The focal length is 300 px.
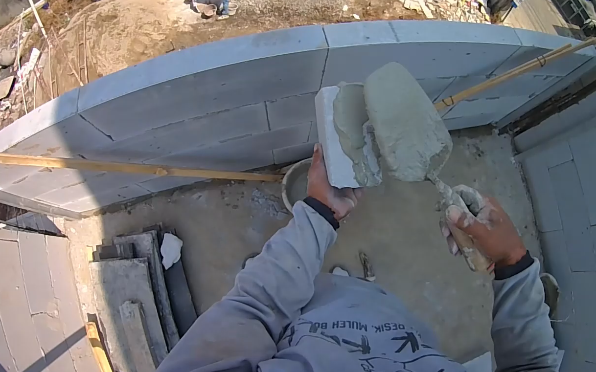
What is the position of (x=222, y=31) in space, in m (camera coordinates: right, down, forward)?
(-1.954, -3.700, 6.500)

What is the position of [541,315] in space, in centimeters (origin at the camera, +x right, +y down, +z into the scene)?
(31.0, 17.6, 27.0)

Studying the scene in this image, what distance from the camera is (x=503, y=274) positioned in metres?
0.318

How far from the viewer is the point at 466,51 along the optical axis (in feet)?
2.236

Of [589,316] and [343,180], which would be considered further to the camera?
[589,316]

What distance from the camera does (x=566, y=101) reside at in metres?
1.028

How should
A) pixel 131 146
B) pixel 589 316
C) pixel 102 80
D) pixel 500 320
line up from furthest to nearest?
1. pixel 589 316
2. pixel 131 146
3. pixel 102 80
4. pixel 500 320

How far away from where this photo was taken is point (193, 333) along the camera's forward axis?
0.856ft

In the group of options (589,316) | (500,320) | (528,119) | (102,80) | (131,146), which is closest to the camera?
(500,320)

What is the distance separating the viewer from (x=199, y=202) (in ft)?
4.483

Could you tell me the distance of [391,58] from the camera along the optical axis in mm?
694

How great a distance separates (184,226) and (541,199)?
1.925 metres

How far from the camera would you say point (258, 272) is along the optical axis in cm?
37.9

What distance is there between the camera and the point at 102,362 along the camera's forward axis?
1.104 metres

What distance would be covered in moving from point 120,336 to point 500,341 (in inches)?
51.31

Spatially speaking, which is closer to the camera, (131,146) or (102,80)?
(102,80)

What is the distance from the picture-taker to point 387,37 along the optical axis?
0.613m

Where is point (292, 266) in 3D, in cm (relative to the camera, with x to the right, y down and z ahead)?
(-0.9, 10.8, 39.7)

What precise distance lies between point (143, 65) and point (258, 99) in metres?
0.321

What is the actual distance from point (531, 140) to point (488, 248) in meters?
1.558

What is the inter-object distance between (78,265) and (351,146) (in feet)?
5.440

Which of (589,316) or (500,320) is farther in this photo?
(589,316)

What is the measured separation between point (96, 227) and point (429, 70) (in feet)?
5.371
